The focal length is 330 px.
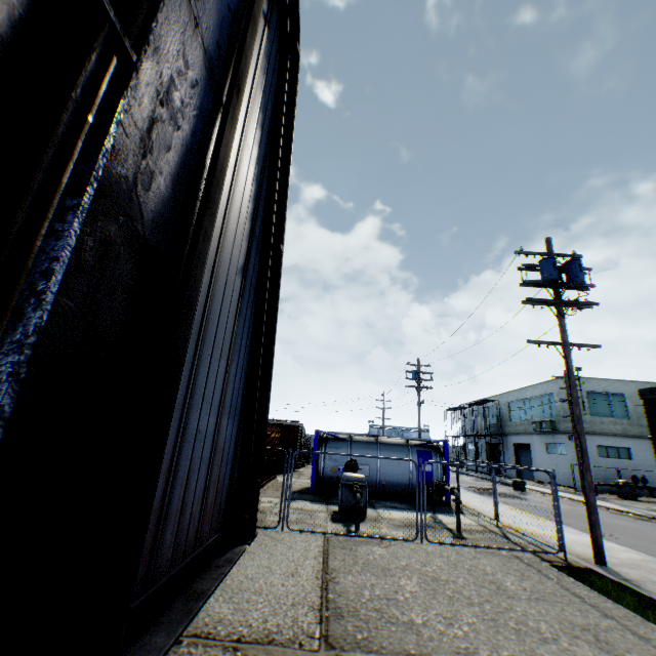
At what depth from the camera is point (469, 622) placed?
407cm

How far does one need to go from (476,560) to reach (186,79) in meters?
8.91

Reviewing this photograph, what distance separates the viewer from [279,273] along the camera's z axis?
752cm

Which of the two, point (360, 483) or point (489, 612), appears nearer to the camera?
point (489, 612)

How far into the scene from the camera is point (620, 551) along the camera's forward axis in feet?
32.5

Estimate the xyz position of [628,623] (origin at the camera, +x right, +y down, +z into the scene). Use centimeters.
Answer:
(401, 394, 437)

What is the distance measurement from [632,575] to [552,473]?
250 cm

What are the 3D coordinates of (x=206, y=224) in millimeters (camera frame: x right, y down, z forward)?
(-1388, -1177, 3748)

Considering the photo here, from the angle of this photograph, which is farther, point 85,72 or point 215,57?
point 215,57

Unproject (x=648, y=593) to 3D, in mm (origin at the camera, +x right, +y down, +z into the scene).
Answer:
(6653, 5525, 6812)

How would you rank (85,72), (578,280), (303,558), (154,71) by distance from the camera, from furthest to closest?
1. (578,280)
2. (303,558)
3. (154,71)
4. (85,72)

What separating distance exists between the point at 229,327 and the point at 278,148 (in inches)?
193

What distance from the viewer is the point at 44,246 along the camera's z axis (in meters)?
1.80

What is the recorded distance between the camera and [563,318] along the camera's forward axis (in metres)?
10.7

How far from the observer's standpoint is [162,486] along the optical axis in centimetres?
353

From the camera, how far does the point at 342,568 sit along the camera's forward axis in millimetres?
5492

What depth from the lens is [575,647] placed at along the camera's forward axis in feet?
12.2

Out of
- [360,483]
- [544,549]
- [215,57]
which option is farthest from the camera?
[360,483]

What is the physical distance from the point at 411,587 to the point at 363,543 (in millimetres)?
2152

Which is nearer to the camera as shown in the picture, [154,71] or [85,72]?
[85,72]

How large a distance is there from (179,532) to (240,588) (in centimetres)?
128

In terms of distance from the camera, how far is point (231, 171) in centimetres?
493

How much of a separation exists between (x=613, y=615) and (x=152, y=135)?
319 inches
